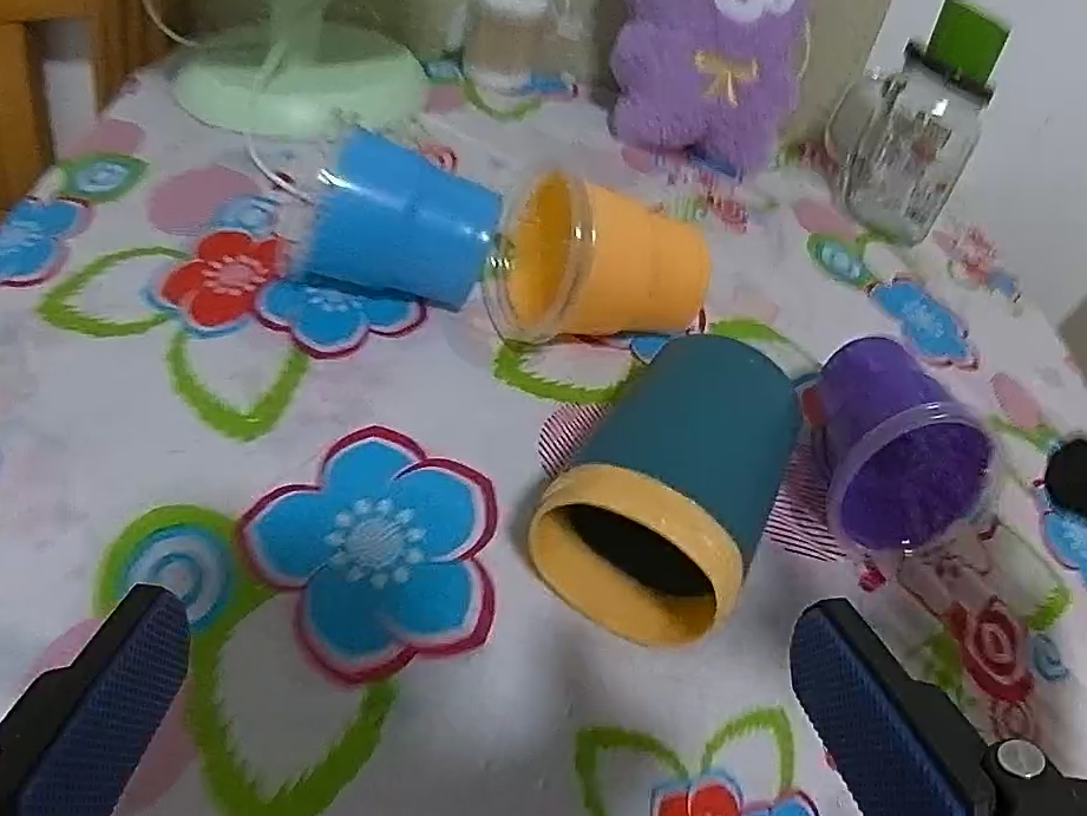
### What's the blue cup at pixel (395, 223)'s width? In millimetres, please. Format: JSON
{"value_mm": 75}

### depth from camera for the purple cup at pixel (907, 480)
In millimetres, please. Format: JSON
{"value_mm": 268}

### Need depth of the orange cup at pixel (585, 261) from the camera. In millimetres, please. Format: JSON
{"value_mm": 270}

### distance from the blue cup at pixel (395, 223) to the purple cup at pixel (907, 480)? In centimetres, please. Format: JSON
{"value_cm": 23.7}

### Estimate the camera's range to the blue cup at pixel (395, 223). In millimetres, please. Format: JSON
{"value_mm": 281}

